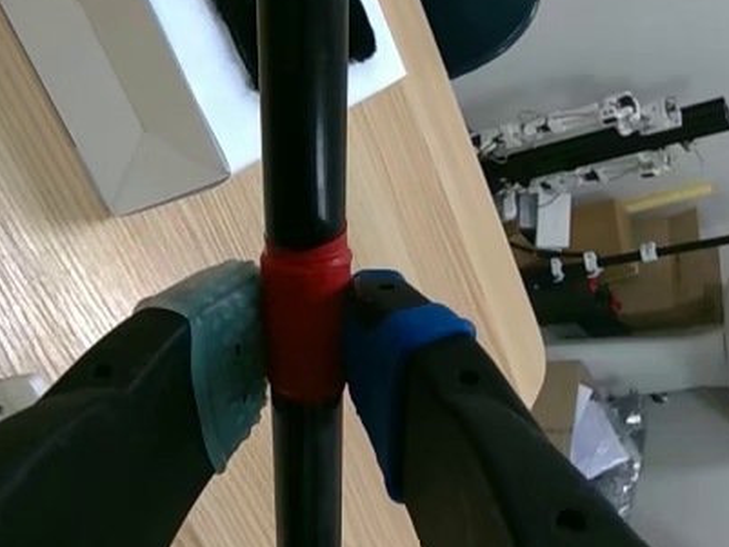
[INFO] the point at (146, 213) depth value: 33.1 centimetres
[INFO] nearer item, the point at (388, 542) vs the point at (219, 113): the point at (219, 113)
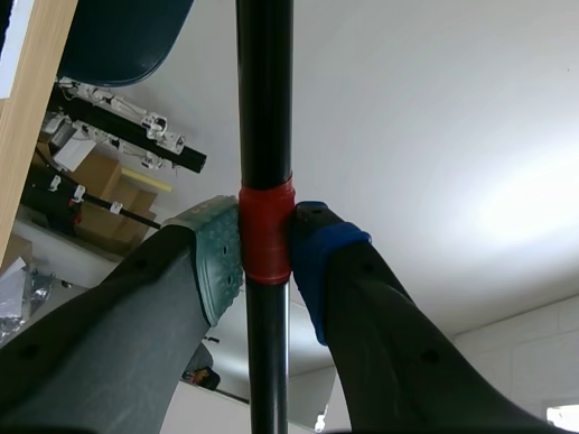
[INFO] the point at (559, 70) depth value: 113.8 centimetres
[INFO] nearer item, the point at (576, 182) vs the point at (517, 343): the point at (576, 182)
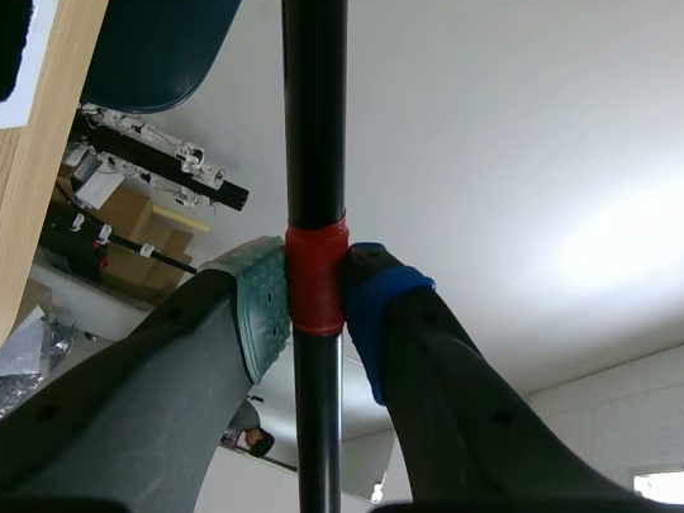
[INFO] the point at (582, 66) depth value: 113.7 centimetres
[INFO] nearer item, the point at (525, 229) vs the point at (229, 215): the point at (525, 229)
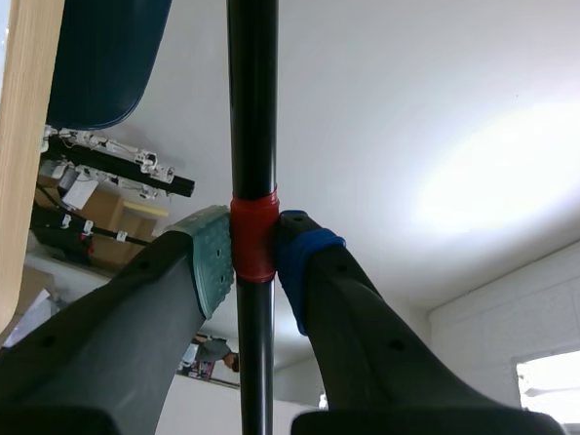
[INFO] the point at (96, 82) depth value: 47.7 centimetres
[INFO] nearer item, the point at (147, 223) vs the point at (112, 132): the point at (112, 132)
